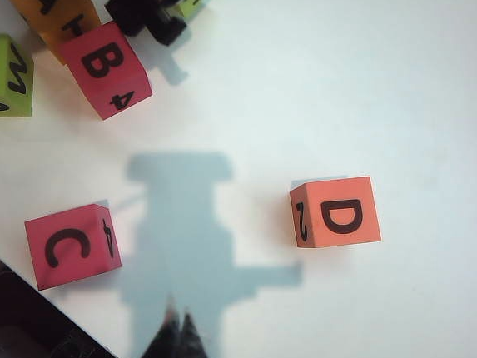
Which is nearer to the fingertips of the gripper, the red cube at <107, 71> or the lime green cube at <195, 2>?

red cube

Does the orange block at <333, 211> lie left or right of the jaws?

right

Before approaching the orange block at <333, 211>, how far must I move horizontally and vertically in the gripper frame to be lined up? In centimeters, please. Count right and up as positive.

[9.5, -9.2]

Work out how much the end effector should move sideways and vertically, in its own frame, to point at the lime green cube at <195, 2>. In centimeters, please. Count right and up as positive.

[-1.7, 3.5]

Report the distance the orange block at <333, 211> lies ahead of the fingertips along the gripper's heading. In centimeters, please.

17.3

